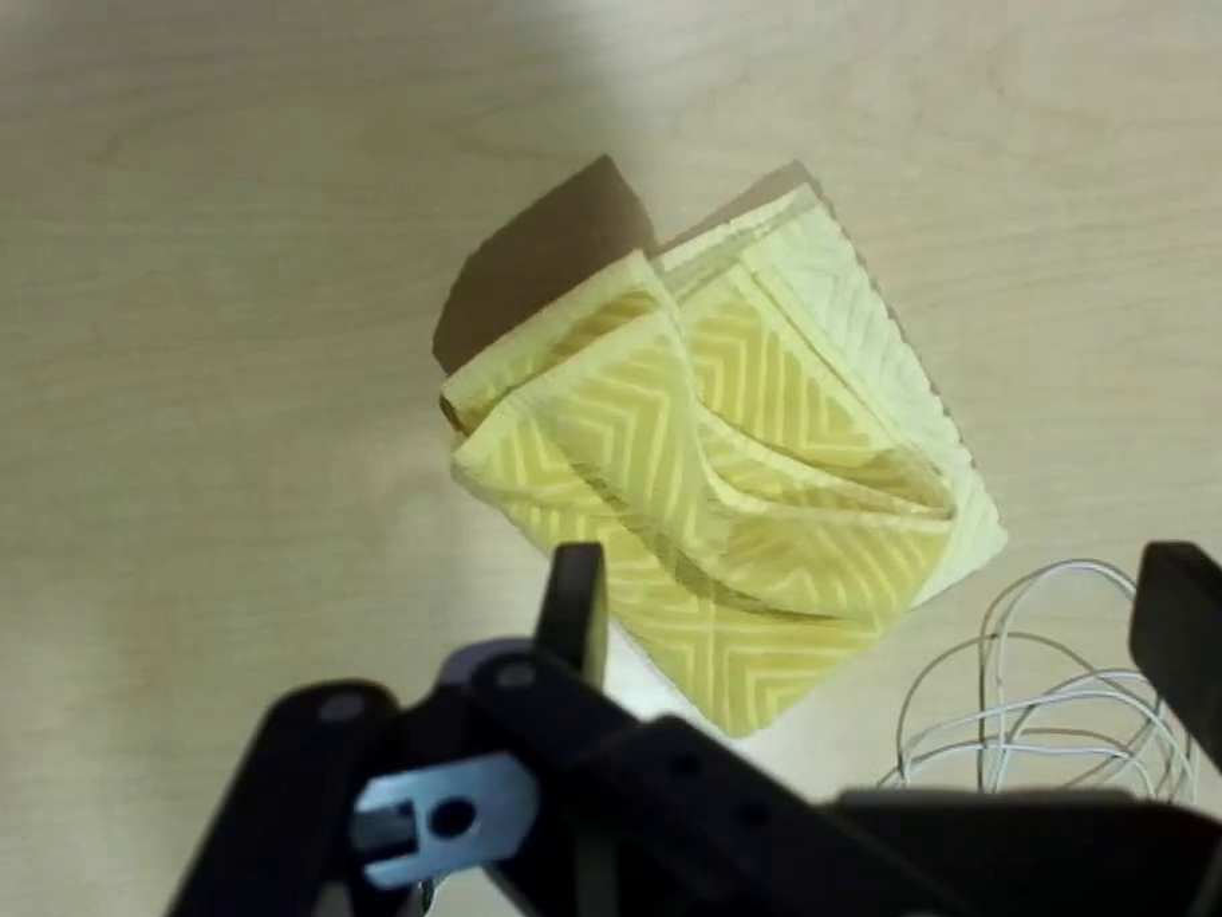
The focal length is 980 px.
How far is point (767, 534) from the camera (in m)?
0.432
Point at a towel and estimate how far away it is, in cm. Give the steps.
Pixel: (701, 417)
Edges: (593, 276), (868, 646)
Apparent span = sqrt((868 - 593)**2 + (646 - 276)**2) = 461 px
True span ~ 20.8 cm
Depth = focal length * true span / apparent span = 980 * 20.8 / 461 = 44.2 cm
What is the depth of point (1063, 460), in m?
0.503
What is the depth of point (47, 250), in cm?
40.5
